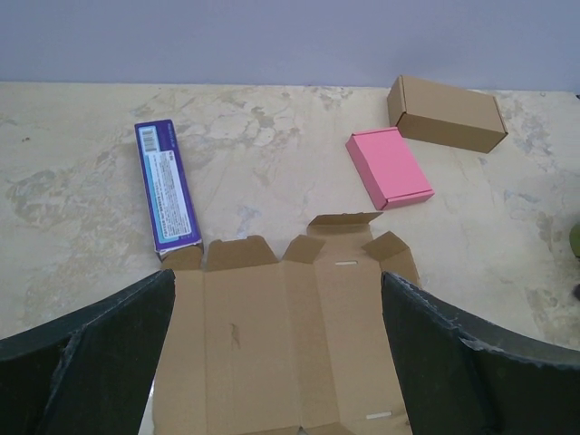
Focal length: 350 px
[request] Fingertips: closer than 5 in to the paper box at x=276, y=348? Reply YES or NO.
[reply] NO
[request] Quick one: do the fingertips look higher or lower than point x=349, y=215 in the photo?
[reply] lower
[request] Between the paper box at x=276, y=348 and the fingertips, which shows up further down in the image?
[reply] the paper box at x=276, y=348
